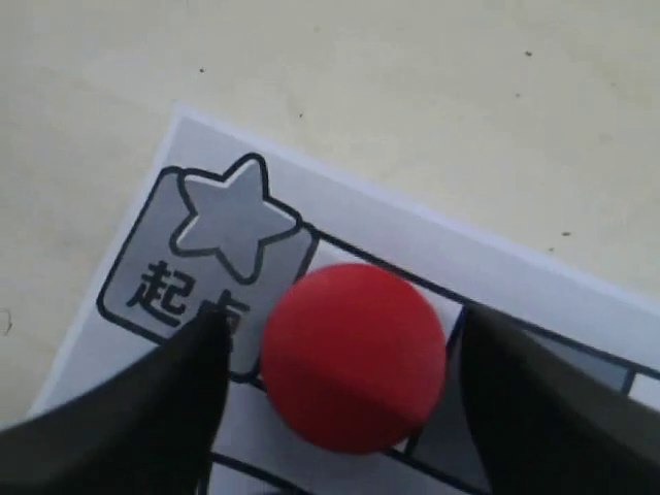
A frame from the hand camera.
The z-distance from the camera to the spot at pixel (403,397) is 9.4 centimeters.
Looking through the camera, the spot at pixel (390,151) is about 15.4 centimeters away.
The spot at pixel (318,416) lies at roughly 9.4 centimeters from the camera.
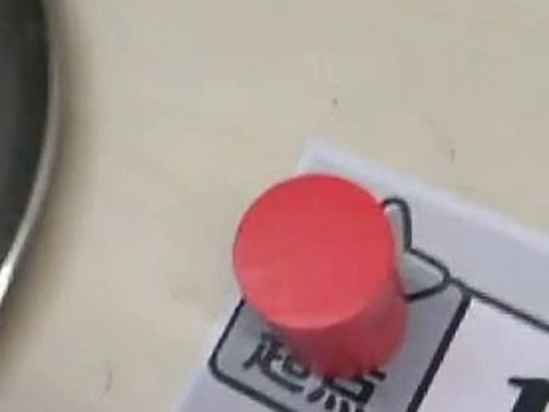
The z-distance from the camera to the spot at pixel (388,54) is 27.8 centimeters.
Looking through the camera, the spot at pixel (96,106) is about 28.9 centimeters away.
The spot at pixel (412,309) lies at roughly 25.1 centimeters from the camera.
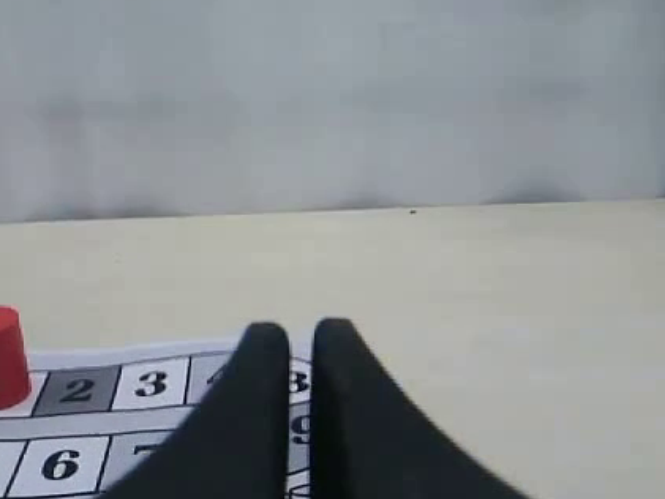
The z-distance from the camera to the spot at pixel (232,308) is 58.0 centimeters.
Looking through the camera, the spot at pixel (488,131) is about 71.6 centimeters away.
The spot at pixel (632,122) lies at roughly 72.4 centimeters from the camera.
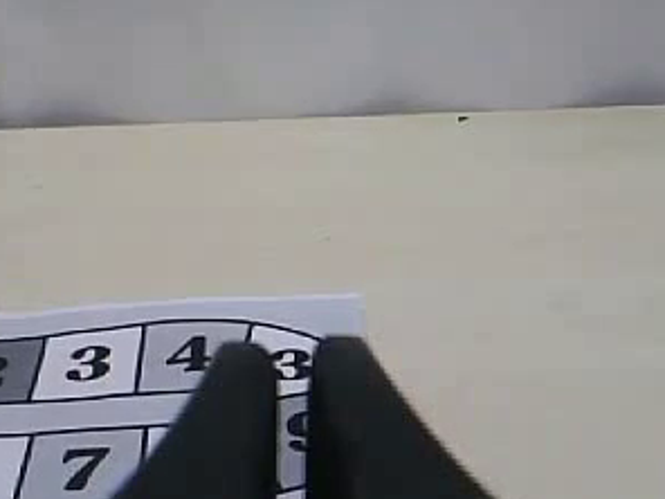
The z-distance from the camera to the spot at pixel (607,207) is 62.4 centimeters.
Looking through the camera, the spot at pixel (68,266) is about 56.8 centimeters away.
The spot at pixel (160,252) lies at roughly 57.9 centimeters from the camera.
